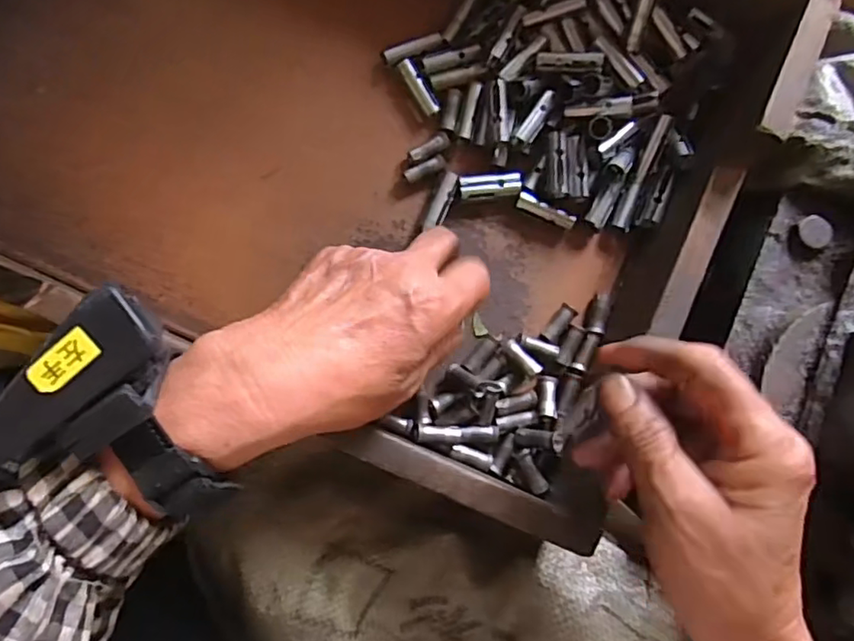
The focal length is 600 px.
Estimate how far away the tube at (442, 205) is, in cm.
35.4
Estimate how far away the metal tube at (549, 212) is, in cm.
35.9
